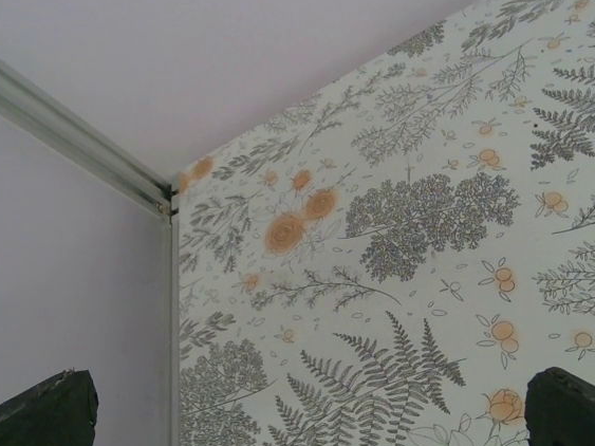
The estimated depth of the point at (185, 277) from the camera is 447 millimetres.
The distance from the camera to the point at (10, 134) is 417 millimetres.
Between the point at (484, 199) and the point at (182, 332), the nearer to the camera turns out to be the point at (484, 199).
Relative to the camera, the point at (194, 435) sits at a depth of 356 millimetres.
In this image, the depth of the point at (225, 133) is roughly 524 millimetres.
The camera is separated from the point at (383, 150) by 395 millimetres.
